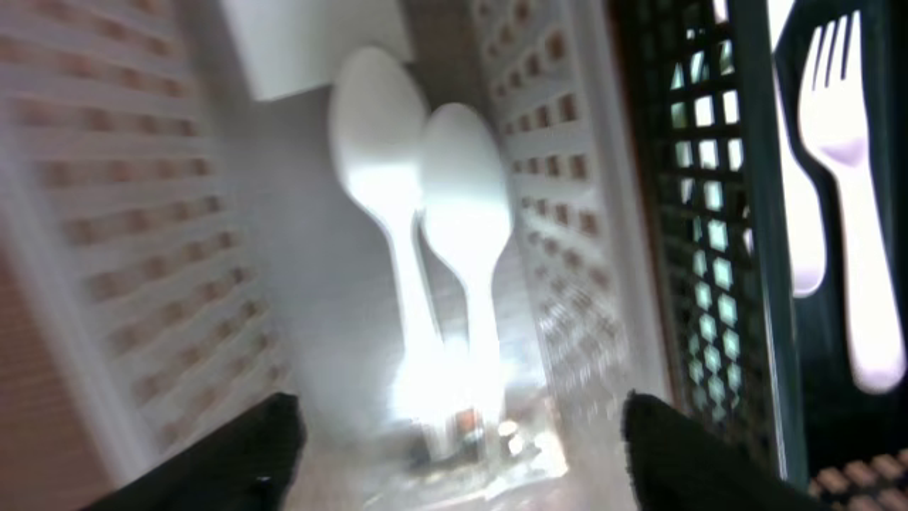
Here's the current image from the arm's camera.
According to the wrist camera, the white plastic fork @ (830,111) sits relative to the claw's center line at 45 mm up.
Measured from the fingertips, the white spoon @ (468,220) is 100 mm away.
Only counting the approach direction, the white plastic fork @ (830,111) is forward of the fingertip plane by 109 mm.
